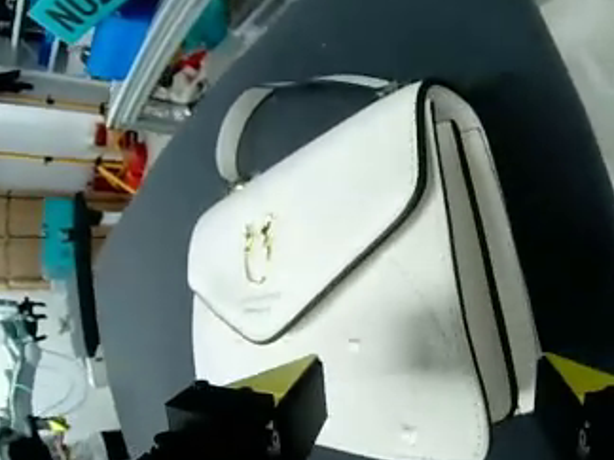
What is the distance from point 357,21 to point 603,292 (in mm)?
210

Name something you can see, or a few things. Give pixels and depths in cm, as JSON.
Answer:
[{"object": "smooth bag", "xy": [353, 277], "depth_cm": 14.1}]

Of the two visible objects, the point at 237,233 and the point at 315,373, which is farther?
the point at 237,233

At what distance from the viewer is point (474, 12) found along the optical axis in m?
0.165

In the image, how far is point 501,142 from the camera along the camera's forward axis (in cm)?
15.6

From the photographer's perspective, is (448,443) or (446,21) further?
(446,21)

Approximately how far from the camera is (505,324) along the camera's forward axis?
11.4 centimetres

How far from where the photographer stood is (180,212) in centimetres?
43.8

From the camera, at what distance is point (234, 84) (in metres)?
0.351

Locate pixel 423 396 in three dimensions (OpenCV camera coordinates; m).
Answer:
(0.034, 0.054, 0.116)

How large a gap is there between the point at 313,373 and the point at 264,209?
0.311 feet

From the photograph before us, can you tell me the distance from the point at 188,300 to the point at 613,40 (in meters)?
0.976

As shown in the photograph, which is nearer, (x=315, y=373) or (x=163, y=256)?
(x=315, y=373)

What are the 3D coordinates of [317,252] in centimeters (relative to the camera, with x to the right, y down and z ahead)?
(0.4, 0.8, 15.1)

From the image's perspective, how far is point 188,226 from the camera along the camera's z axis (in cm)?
42.0

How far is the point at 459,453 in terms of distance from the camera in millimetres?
104

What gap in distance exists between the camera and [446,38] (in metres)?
0.178

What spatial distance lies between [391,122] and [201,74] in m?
2.480
